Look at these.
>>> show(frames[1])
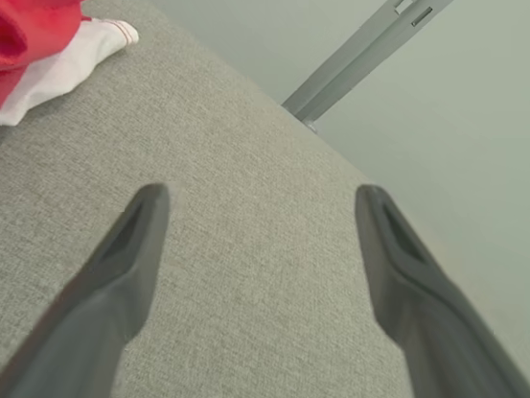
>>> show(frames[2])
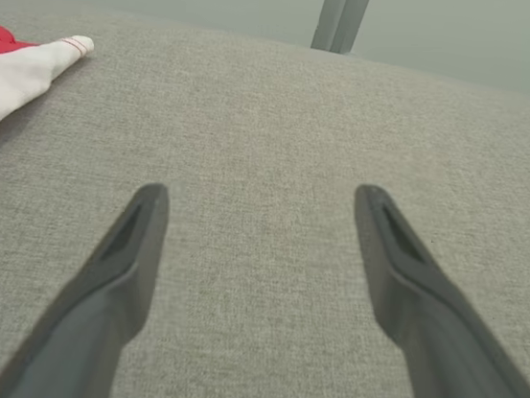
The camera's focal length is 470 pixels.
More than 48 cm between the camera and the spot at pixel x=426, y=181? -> No
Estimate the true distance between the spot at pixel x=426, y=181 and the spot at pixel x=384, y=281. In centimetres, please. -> 19.9
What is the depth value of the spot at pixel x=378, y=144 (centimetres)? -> 29.1
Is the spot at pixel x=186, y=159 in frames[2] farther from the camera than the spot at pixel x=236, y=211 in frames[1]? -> No
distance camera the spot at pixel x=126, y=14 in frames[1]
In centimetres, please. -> 32.6
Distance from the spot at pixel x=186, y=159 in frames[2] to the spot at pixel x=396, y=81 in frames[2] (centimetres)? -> 19.7
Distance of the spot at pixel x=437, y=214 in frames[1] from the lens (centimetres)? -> 89.6
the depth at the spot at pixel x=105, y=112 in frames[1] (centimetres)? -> 25.3
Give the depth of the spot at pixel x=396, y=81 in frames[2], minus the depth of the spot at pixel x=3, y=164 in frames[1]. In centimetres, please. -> 16.6
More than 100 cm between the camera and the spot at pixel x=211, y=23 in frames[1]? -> No
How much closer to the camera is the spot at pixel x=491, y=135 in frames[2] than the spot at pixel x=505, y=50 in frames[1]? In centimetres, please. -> 36.1
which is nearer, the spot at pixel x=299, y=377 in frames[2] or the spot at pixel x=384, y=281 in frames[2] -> spot at pixel x=384, y=281 in frames[2]
